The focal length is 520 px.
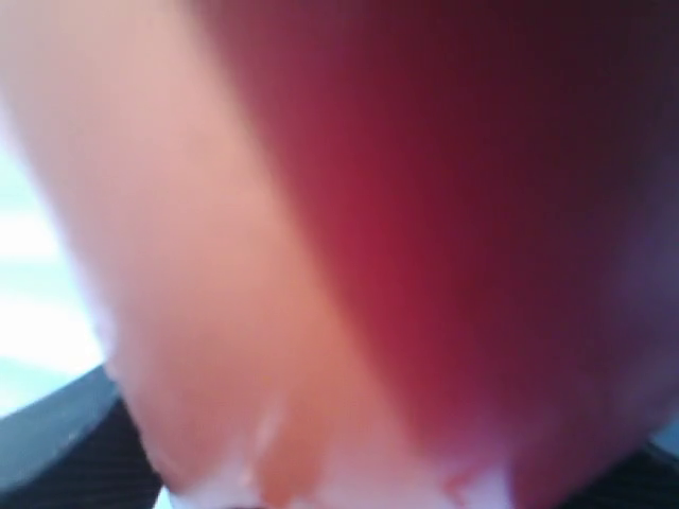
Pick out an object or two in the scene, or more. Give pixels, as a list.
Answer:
- bottle (425, 213)

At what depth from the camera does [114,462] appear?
8.0 centimetres
